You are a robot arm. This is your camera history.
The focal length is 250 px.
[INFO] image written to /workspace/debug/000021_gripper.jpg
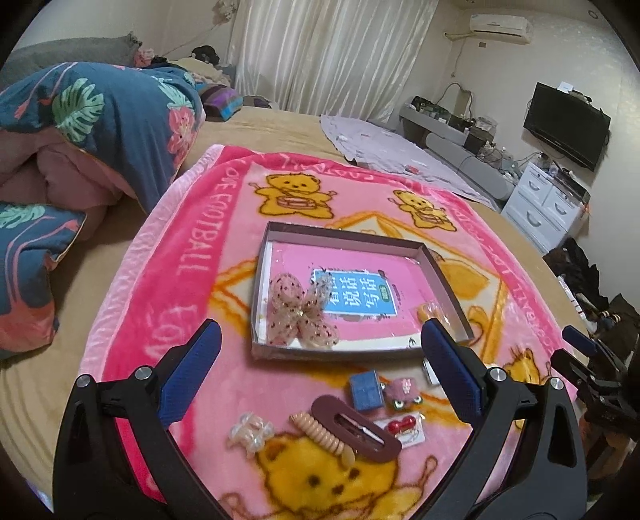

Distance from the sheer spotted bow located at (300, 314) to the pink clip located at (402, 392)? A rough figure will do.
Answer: approximately 15 cm
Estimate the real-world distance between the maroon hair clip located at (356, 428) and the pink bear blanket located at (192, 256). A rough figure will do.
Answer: approximately 33 cm
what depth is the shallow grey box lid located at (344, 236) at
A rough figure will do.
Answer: approximately 43 cm
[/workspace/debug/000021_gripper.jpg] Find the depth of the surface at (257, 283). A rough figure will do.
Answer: approximately 30 cm
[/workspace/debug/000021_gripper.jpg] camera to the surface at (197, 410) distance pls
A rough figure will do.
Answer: approximately 19 cm
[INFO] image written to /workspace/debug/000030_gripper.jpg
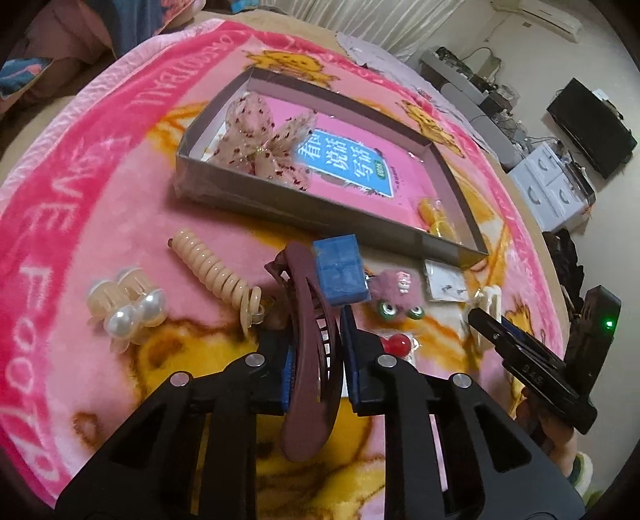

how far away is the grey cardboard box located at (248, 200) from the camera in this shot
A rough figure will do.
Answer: approximately 16 cm
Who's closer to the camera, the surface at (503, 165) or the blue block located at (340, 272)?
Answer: the blue block located at (340, 272)
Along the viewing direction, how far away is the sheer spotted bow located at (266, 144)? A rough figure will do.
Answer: approximately 19 cm
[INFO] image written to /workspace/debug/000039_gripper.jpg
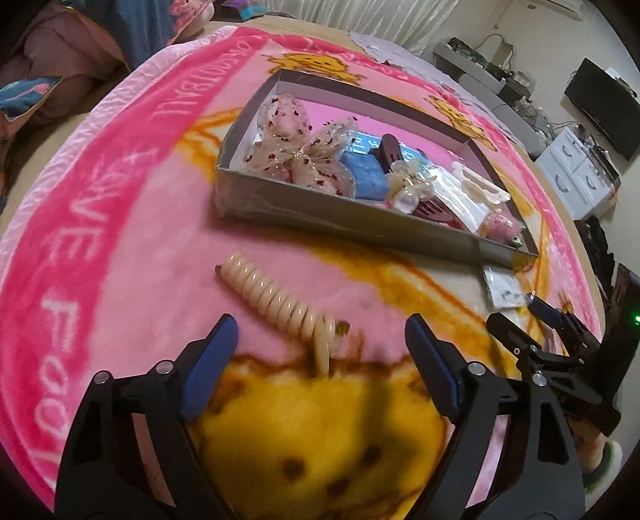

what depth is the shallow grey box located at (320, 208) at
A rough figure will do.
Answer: approximately 14 cm
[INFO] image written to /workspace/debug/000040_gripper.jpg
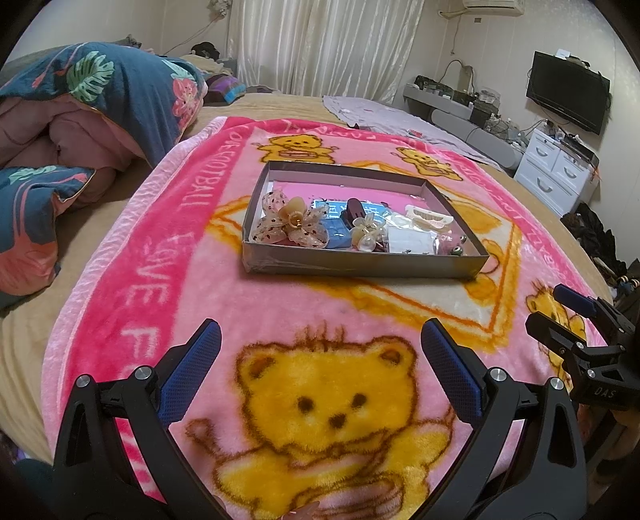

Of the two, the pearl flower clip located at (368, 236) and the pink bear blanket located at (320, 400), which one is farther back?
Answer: the pearl flower clip
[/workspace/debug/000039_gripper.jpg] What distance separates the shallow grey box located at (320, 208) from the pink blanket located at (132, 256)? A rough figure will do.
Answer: approximately 12 cm
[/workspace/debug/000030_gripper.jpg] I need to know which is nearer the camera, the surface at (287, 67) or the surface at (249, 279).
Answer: the surface at (249, 279)
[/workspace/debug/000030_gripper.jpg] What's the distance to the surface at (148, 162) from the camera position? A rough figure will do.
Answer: approximately 16 cm
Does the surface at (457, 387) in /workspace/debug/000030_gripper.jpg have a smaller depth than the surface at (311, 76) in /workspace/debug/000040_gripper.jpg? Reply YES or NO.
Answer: YES
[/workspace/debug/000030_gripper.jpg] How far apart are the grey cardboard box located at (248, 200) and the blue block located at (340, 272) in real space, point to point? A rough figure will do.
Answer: approximately 8 cm
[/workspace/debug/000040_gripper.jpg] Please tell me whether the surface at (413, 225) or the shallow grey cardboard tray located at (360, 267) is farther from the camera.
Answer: the surface at (413, 225)
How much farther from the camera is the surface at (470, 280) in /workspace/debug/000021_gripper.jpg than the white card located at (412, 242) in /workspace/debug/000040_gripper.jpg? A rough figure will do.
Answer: 19 cm
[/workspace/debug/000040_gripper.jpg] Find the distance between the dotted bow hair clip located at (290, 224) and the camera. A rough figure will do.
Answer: approximately 27 cm
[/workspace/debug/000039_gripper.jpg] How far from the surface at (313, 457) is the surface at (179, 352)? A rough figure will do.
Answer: approximately 8 cm
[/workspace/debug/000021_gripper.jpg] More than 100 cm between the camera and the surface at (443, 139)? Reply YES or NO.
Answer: YES
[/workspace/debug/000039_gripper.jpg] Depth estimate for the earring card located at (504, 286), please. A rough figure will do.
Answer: approximately 18 cm
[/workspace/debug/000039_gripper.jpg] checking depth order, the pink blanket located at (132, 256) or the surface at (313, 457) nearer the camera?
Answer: the surface at (313, 457)
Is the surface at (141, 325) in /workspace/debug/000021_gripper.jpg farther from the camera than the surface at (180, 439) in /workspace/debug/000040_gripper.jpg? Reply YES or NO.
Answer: YES
